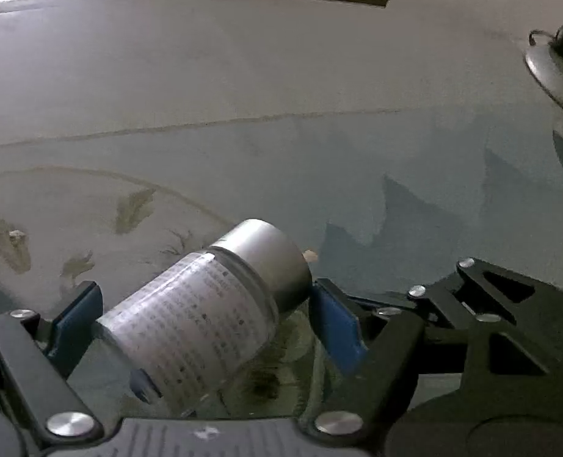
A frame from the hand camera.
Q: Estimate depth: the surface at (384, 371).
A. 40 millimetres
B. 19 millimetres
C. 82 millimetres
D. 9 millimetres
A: C
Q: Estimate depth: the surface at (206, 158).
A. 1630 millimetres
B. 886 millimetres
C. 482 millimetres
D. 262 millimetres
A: D
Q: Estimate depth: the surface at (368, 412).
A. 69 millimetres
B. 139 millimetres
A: A
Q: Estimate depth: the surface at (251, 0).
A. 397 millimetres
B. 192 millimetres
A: A
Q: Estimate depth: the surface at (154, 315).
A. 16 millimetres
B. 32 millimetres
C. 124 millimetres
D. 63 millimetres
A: C
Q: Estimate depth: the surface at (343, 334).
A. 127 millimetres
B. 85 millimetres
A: A
